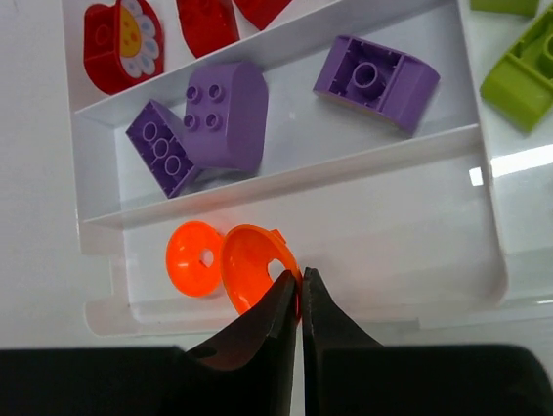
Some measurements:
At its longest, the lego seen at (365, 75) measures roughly 59 mm.
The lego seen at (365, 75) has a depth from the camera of 200 mm.
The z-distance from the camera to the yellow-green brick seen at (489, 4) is 186 mm.
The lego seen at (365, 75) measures 32 mm across.
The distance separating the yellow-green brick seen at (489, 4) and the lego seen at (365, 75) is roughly 67 mm.
